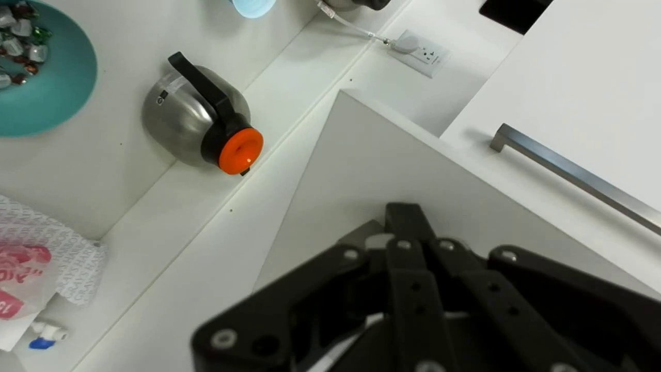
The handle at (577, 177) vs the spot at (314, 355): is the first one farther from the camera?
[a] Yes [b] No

[a]

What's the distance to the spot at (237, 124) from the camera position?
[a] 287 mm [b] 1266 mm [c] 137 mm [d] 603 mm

[d]

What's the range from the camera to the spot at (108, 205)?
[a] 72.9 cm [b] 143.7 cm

[a]

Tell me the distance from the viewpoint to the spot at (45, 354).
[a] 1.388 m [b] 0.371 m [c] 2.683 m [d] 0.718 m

[d]

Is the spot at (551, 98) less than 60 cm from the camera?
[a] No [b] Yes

[b]

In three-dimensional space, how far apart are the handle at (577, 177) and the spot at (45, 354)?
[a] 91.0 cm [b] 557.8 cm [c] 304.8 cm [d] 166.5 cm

[a]

